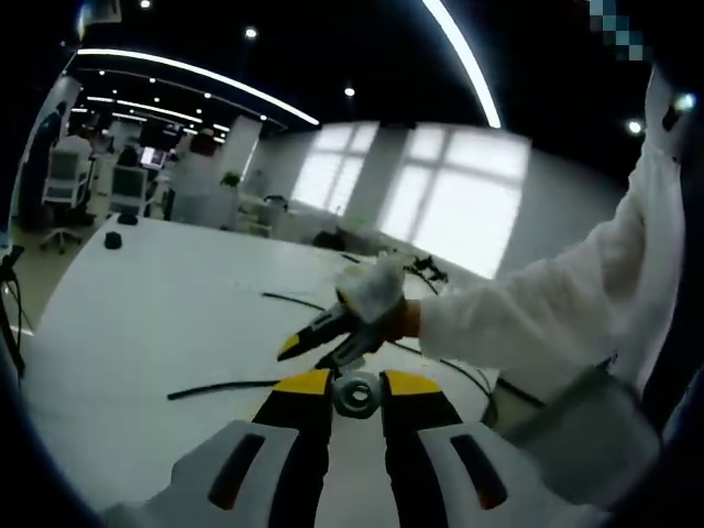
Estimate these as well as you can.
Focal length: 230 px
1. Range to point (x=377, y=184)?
301 centimetres
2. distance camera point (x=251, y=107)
355 centimetres
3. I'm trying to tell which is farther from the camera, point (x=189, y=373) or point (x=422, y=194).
Point (x=422, y=194)
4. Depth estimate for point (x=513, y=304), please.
23 centimetres
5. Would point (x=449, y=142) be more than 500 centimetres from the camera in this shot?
No
